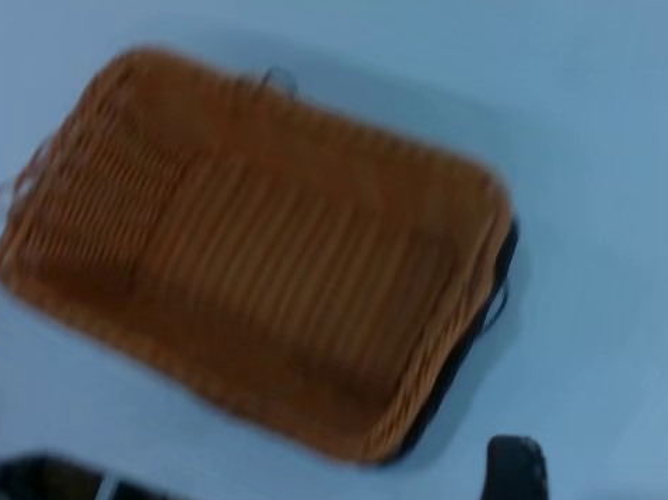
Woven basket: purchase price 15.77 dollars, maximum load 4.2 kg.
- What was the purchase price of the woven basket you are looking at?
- 15.77 dollars
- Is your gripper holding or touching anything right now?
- No, the gripper doesn't appear to be holding or touching anything.
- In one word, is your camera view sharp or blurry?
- Blurry
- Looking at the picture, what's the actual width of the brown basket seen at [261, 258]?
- 18.5 cm
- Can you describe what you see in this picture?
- An empty brown woven basket with rounded corners sits on a plain pale blue surface, with dark objects partly visible at the bottom edge.
